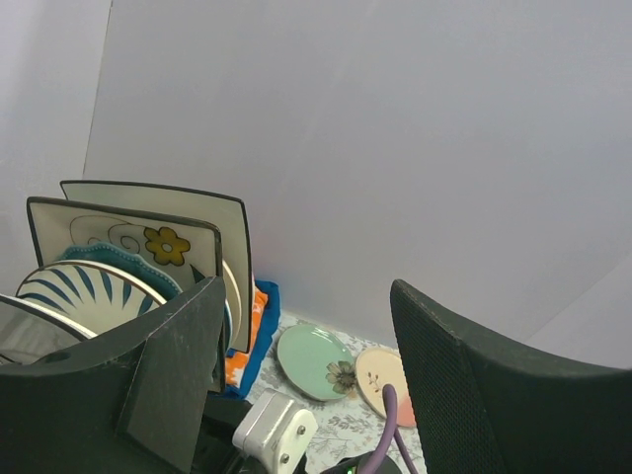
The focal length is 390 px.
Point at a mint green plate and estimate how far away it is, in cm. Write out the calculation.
Position in the image: (317, 362)
Opposite edges: (285, 331), (347, 393)
Apparent span = sqrt((347 - 285)^2 + (393 - 331)^2) = 88 px
Real span: about 19.4 cm
Depth = focal length * real span / apparent span = 390 * 19.4 / 88 = 86.0 cm
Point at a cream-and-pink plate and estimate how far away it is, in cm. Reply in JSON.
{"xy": [378, 365], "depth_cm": 96.7}
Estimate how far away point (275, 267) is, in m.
0.920
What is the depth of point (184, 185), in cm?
80.0
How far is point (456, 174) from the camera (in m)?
0.795
